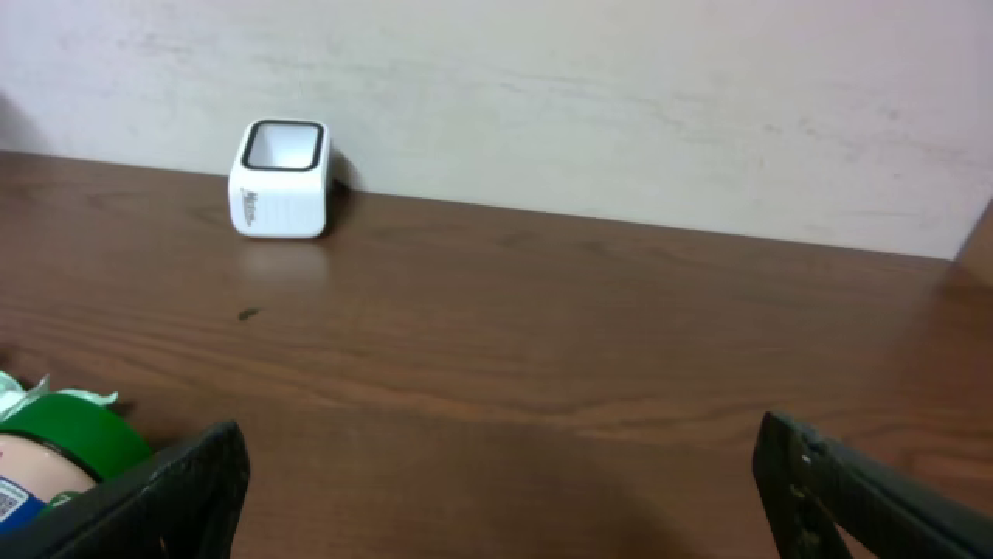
Adding atmospheric haze in post, where far objects fade toward gray, which of the white barcode scanner or the green Knorr lid would fade more toward gray?
A) the green Knorr lid B) the white barcode scanner
B) the white barcode scanner
Suppose someone stood far beyond both objects, looking straight back toward the camera. Which would be farther from them, the green Knorr lid or the white barcode scanner?
A) the green Knorr lid B) the white barcode scanner
A) the green Knorr lid
If a spotlight crossed the photo starting at the left edge, would it light the white barcode scanner after or before lighting the centre?
A) after B) before
B) before
If the green Knorr lid were pushed sideways toward the image's middle, would it go right or left?
A) right B) left
A) right
Were the green Knorr lid moved across to the gripper's other side, would it appear right of the gripper in the image?
A) yes B) no
A) yes
Is the white barcode scanner closer to the right or left edge of the photo?
A) left B) right
A) left
